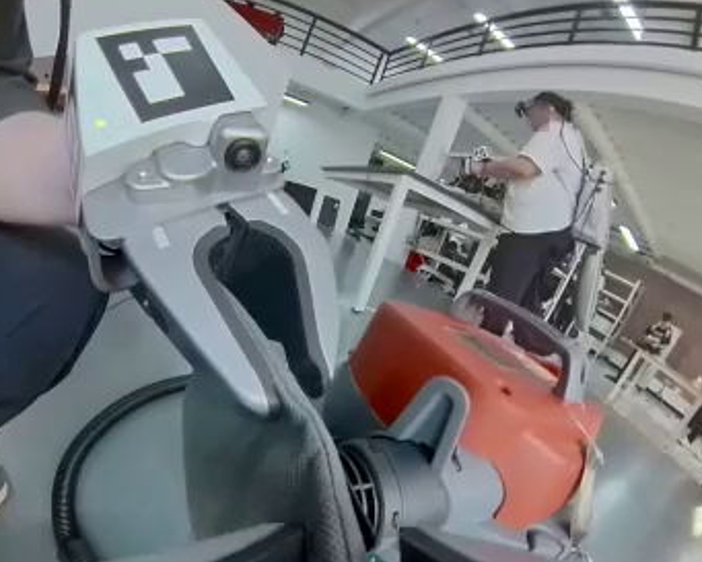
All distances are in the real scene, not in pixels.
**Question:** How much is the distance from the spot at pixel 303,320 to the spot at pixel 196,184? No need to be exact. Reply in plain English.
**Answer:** About 9 cm.

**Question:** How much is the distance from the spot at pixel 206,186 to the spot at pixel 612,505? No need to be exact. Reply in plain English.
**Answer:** About 113 cm.

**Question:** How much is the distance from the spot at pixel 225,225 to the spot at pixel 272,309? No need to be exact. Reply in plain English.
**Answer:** About 5 cm.

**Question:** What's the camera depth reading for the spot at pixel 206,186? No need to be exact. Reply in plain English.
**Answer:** That's 16 cm.

